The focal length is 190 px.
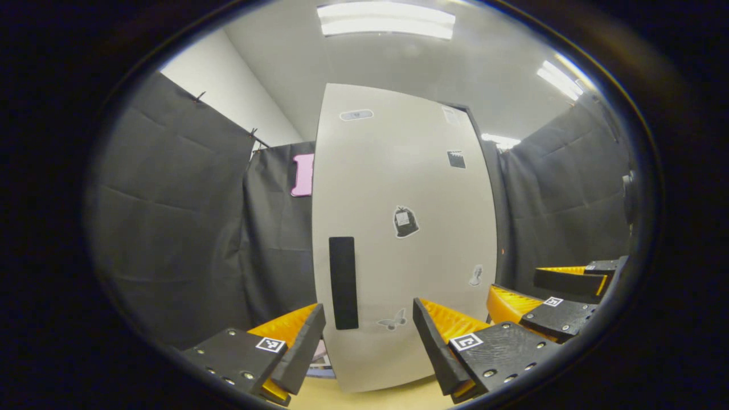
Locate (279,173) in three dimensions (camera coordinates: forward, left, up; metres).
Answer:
(1.293, 0.658, 0.296)

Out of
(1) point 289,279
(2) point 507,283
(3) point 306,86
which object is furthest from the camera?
(3) point 306,86

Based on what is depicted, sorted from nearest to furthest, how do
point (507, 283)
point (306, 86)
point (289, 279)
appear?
1. point (507, 283)
2. point (289, 279)
3. point (306, 86)

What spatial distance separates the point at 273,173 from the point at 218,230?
660mm

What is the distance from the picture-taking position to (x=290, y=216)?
46.52 inches

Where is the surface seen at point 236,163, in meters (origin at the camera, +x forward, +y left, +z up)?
(1.090, 0.953, 0.372)

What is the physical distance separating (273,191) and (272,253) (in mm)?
514

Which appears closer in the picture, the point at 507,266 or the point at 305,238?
the point at 507,266

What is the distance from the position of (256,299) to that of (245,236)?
0.496m

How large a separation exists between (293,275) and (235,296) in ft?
1.440

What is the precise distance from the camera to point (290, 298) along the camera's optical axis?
3.128 ft

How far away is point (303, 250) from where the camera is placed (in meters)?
1.100

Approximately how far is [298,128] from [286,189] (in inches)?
97.07

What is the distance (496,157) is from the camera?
102.1 centimetres

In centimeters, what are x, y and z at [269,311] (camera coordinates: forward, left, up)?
(88.4, 61.4, -76.5)

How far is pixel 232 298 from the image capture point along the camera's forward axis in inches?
29.96

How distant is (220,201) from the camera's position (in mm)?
897

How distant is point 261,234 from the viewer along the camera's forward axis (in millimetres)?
1076

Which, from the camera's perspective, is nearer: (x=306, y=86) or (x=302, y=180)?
(x=302, y=180)

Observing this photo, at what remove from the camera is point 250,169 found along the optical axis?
1.236 m

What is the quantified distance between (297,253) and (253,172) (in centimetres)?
80.7

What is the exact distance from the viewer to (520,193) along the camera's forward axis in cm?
84.1

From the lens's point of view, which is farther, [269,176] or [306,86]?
[306,86]
